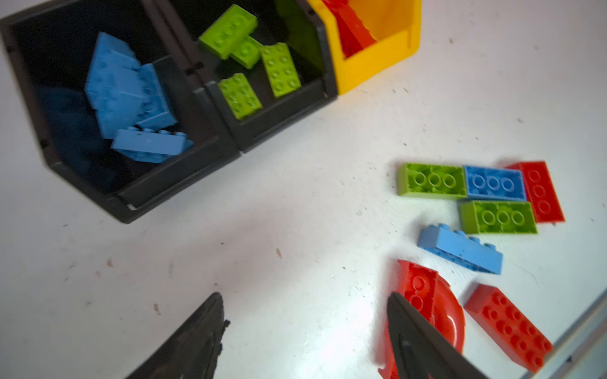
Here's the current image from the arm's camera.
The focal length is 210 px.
**Question:** Suppose the robot wants the black container seen at 58,29 dead centre in its view. Should it rotate the camera right or left?
**Answer:** left

**Question:** Turned upside down, would this picture show the lime green lego seen at 485,216 on the gripper's right?
**Answer:** no

